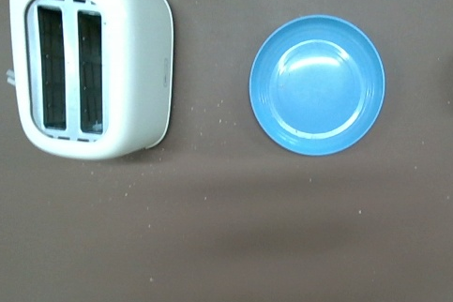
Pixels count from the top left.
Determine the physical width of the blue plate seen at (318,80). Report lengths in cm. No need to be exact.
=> 20
